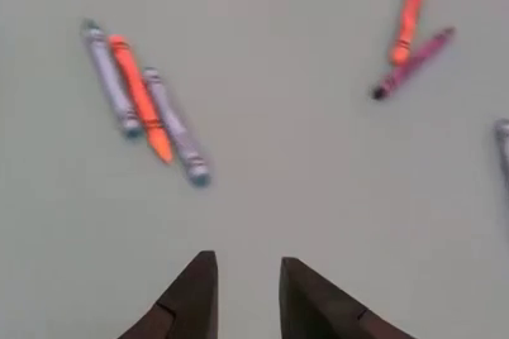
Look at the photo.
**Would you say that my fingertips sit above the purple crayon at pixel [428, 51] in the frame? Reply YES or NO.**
NO

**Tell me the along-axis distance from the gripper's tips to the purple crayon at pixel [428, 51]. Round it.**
21 centimetres

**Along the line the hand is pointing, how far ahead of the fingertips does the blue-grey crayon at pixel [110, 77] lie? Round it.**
16 centimetres

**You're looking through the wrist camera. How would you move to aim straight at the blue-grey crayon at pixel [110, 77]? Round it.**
7 centimetres to the left, 4 centimetres up

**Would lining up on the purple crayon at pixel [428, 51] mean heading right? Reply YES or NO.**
YES

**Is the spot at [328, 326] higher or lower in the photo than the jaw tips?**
lower

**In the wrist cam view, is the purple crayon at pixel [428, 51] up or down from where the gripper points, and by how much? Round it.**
6 centimetres up

